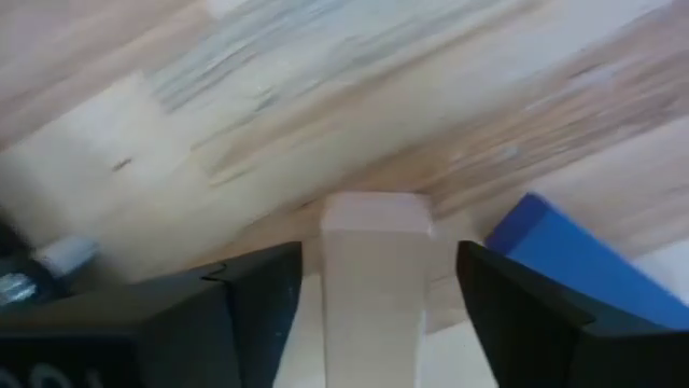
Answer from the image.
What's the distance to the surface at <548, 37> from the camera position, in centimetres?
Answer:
It's 10.0 centimetres away.
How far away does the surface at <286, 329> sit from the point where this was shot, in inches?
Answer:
That's 3.5 inches.
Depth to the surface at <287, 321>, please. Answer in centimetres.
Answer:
Close to 8.8 centimetres.
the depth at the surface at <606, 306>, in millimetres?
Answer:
Around 66 millimetres.
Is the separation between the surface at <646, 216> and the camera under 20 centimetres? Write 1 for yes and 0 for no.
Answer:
1
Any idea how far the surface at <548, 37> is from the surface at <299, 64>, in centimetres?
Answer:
The distance is about 7.3 centimetres.
